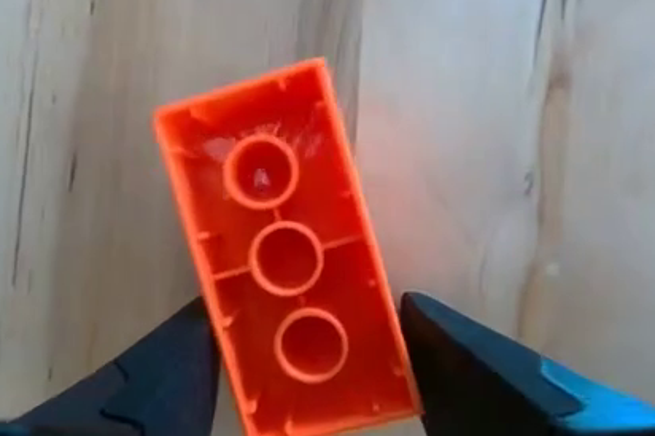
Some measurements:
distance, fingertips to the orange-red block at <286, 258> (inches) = 1.1
